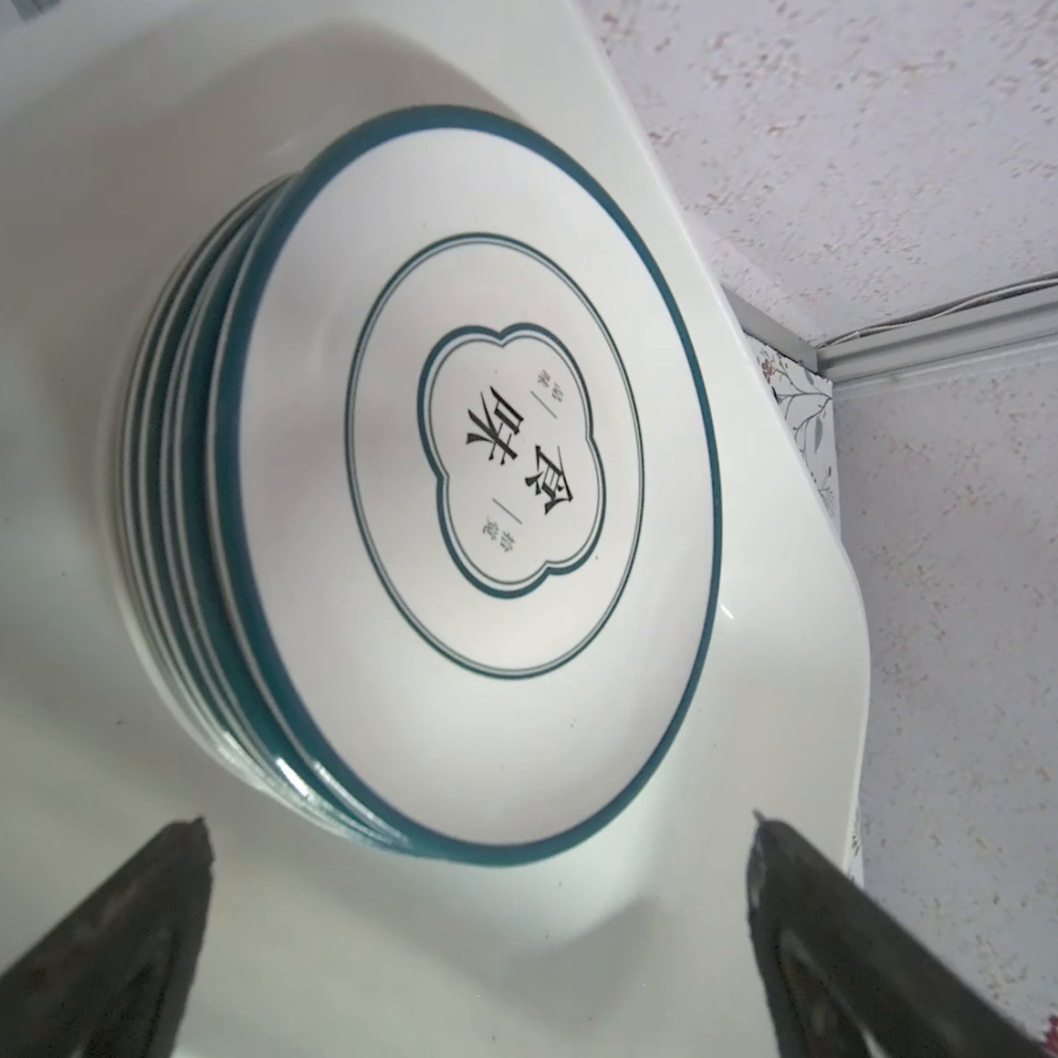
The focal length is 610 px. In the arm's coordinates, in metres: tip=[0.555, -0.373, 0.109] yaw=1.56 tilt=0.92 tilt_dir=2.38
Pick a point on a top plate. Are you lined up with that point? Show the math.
Top plate: at (465, 455)
Going straight down, the gripper lands at: (357, 795)
Gap right in the image ≈ 0.031 m
Gap up in the image ≈ 0.072 m
Image right, in the arm's axes = (cos(yaw), sin(yaw)) = (cos(1.56), sin(1.56)) = (0.011, 1.000)
Image up, in the arm's axes = (-sin(yaw), cos(yaw)) = (-1.000, 0.011)
Move = gap right · image right + gap up · image up = 0.031 · (0.011, 1.000) + 0.072 · (-1.000, 0.011) = (-0.072, 0.032) m
Goal = tip + move = (0.555, -0.373) + (-0.072, 0.032) = (0.483, -0.341) m
Length of the move = √((-0.072)² + 0.032²) = 0.079 m
Lined up (within 0.02 m)? 0.079 ≥ 0.02, so no
